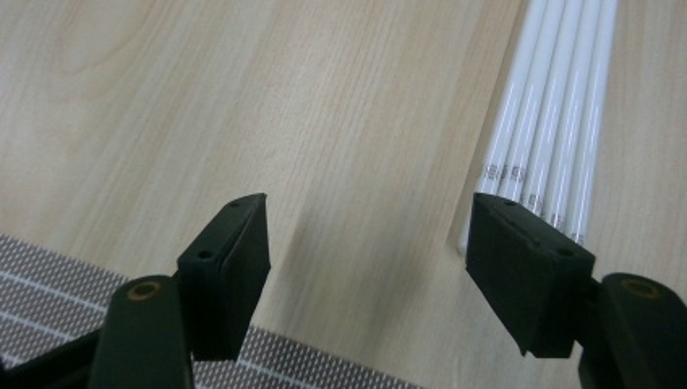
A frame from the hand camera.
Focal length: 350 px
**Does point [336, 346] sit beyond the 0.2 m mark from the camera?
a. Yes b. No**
b. No

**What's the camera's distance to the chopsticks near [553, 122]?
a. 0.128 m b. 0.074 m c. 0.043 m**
a. 0.128 m

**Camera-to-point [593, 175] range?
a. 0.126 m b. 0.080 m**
a. 0.126 m

